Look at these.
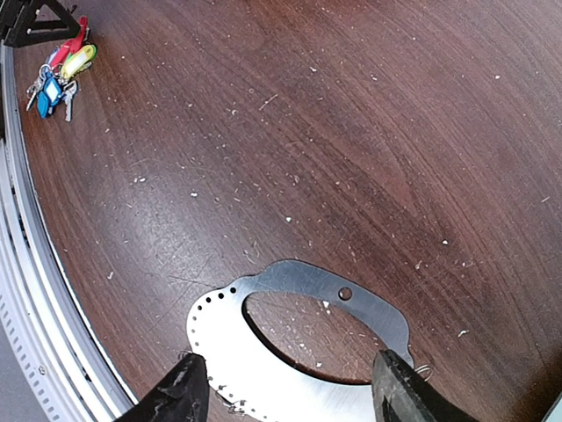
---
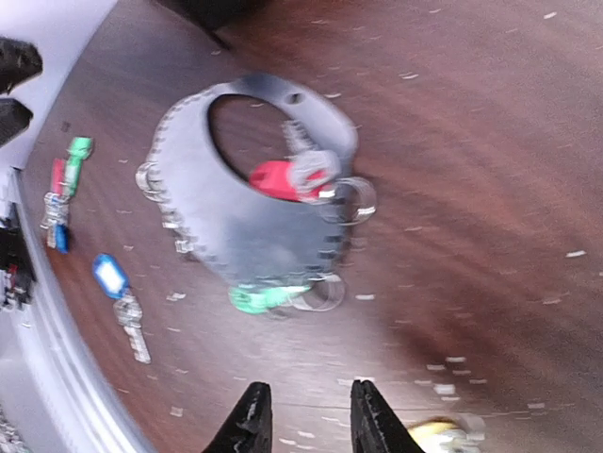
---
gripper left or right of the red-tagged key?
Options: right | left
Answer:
right
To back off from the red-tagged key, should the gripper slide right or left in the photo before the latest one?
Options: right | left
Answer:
right
